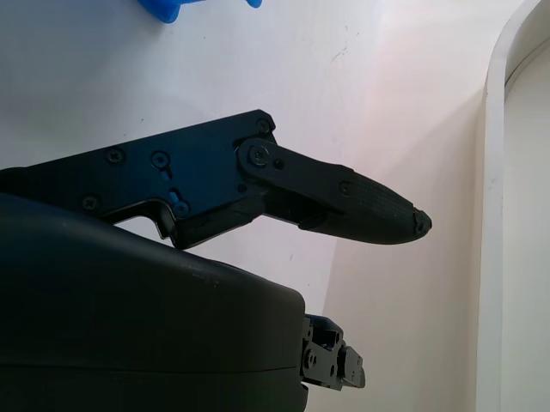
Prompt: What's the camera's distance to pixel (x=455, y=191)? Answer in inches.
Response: about 34.8 in

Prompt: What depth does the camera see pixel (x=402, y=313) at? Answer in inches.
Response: about 31.7 in

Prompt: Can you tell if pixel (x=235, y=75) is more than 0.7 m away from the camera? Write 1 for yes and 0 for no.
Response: 0

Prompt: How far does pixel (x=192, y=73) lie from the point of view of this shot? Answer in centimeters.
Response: about 25.6 cm

